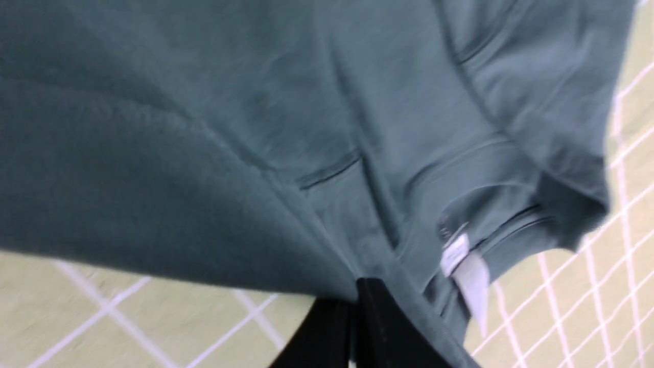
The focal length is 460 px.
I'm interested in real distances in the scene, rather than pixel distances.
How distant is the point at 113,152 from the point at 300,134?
0.08 meters

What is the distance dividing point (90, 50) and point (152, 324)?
0.11 m

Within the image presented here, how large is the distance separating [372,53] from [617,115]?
8.25 inches

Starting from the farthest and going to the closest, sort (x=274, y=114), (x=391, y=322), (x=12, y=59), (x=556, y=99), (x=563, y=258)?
(x=563, y=258) > (x=556, y=99) > (x=274, y=114) > (x=12, y=59) > (x=391, y=322)

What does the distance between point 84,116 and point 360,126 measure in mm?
117

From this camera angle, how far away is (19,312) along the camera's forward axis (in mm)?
174

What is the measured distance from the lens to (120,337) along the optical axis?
19.7 centimetres

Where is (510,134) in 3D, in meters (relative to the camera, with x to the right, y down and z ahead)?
(0.102, -0.034, 0.274)

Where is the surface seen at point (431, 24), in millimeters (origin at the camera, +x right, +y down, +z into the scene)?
(45, -80, 222)

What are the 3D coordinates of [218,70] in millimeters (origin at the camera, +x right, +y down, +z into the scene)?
(-48, -49, 188)

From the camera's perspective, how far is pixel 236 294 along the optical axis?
0.719ft

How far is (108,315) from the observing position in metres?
0.19

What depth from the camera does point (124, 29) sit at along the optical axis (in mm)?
167

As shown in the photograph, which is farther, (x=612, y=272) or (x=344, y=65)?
(x=612, y=272)

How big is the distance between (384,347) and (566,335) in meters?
0.36

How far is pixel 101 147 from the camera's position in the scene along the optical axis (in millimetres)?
174

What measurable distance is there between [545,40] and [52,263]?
0.26 m

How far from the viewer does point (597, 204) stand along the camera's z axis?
1.021ft

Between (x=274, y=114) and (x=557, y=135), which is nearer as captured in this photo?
(x=274, y=114)

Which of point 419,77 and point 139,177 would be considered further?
point 419,77

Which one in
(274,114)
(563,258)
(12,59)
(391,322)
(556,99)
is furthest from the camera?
(563,258)

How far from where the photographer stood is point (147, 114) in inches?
7.02

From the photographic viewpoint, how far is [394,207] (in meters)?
0.25
